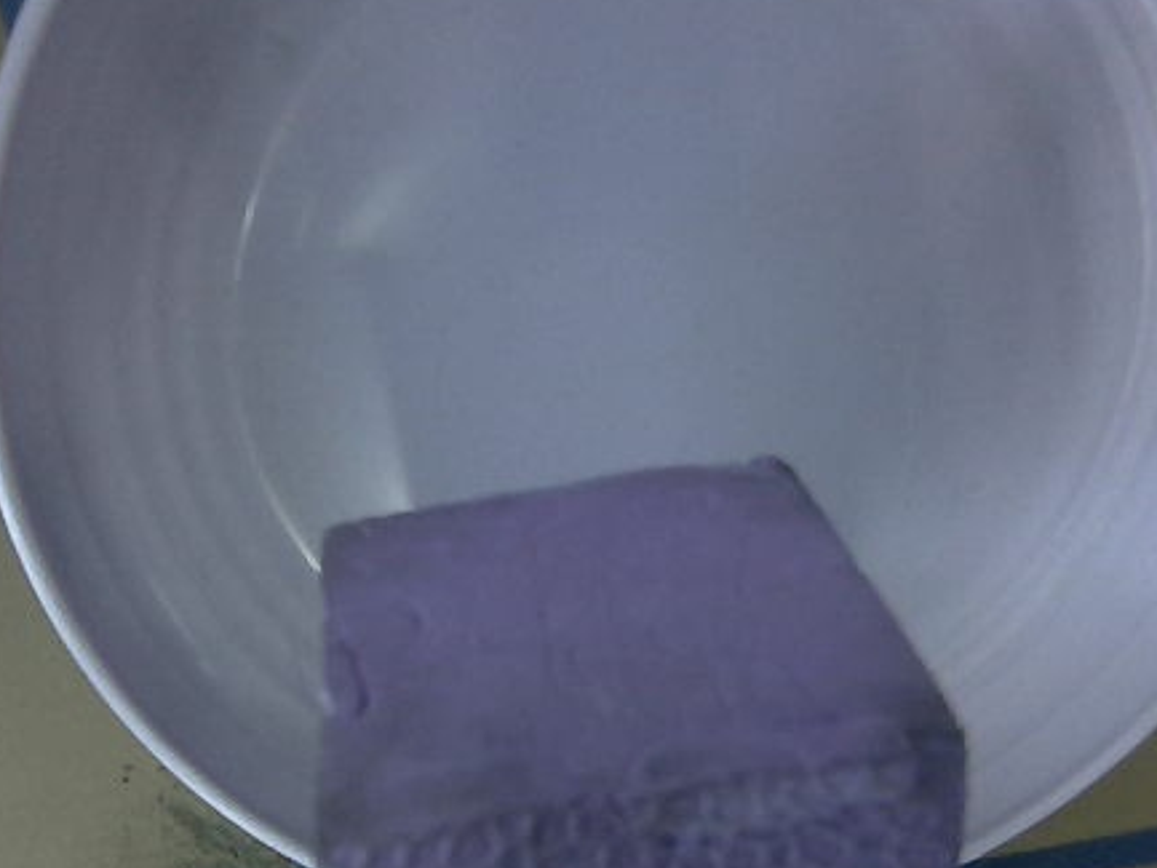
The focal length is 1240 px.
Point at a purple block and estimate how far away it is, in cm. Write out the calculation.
Position in the image: (631, 855)
Edge pixels: (319, 830), (960, 830)
Apparent size = 960 - 319 = 641 px
True size ≈ 5.5 cm
Depth = focal length * true size / apparent size = 1240 * 5.5 / 641 = 10.6 cm
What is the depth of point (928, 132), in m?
0.18
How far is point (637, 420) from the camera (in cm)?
20.2
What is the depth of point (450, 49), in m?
0.17
